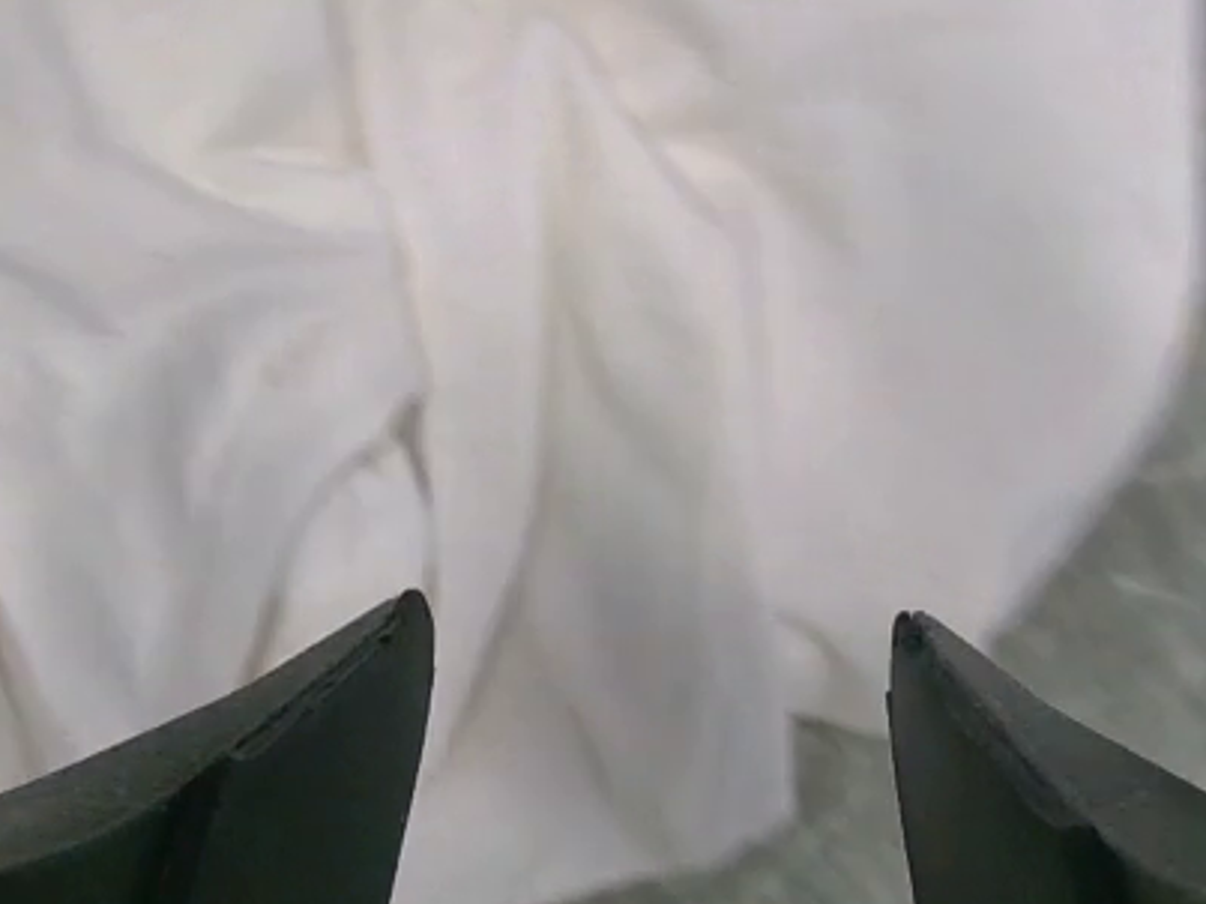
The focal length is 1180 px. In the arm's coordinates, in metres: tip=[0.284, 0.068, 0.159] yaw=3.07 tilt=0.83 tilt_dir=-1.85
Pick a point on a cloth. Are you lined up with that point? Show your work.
Cloth: at (611, 211)
Spot straight below the gripper: (587, 559)
Error right in the picture: about 0.003 m
Error up in the picture: about 0.064 m
Picture right, in the arm's axes = (cos(yaw), sin(yaw)) = (cos(3.07), sin(3.07)) = (-0.997, 0.072)
Picture up, in the arm's axes = (-sin(yaw), cos(yaw)) = (-0.072, -0.997)
Move = error right * picture right + error up * picture up = 0.003 * (-0.997, 0.072) + 0.064 * (-0.072, -0.997) = (-0.008, -0.064) m
New position = tip + move = (0.284, 0.068) + (-0.008, -0.064) = (0.276, 0.004) m
Distance to move = sqrt((-0.008)^2 + (-0.064)^2) = 0.064 m
Lined up (within 0.02 m)? 0.064 >= 0.02, so no
